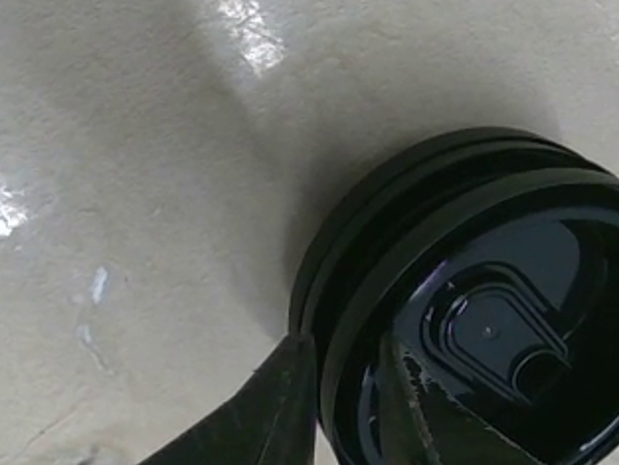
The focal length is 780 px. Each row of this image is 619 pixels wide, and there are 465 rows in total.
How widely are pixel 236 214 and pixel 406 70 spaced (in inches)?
2.01

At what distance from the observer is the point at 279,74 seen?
0.549 ft

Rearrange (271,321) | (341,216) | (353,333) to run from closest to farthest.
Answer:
(353,333) < (341,216) < (271,321)

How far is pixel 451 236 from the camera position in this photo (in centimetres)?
15.5

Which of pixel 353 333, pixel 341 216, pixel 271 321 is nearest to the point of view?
pixel 353 333

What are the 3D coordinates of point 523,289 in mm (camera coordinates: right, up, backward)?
(52, -14, -185)

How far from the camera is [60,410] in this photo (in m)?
0.197

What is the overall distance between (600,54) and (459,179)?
0.177 feet

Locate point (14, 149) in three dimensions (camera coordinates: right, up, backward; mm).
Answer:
(-59, 17, -159)

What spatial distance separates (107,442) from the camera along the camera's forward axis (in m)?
0.207

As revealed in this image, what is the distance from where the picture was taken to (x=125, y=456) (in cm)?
21.2

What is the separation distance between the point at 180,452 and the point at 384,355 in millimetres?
48

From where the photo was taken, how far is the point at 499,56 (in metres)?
0.181

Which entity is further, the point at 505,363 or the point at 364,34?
the point at 505,363

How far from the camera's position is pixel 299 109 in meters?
0.173

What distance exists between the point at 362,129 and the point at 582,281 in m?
0.068

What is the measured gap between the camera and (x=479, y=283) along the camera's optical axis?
176 millimetres

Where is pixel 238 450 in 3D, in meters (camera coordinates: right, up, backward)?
(-0.008, -0.025, -0.089)

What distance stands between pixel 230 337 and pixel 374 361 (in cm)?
5.5

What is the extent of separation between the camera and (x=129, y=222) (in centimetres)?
17.5

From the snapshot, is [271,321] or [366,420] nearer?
[366,420]

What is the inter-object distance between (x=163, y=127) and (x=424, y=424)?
0.095 meters

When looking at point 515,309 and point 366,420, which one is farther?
point 515,309
